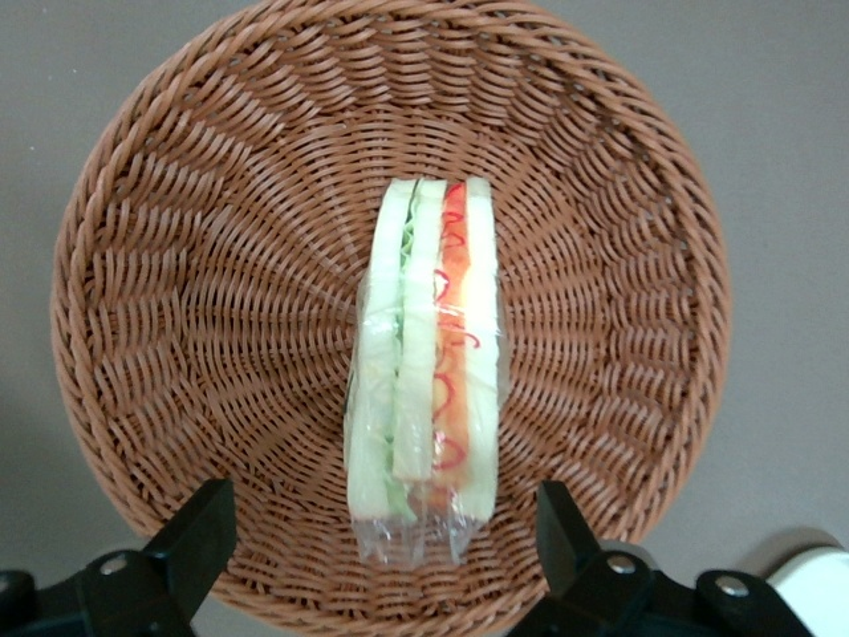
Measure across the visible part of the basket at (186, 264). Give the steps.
Physical size ≈ 29.0 cm
Edges: (52, 318), (728, 318)
Apparent size = 728 − 52 = 676 px
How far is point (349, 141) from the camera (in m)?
0.248
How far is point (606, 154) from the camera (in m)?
0.228
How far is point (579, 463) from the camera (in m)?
0.267
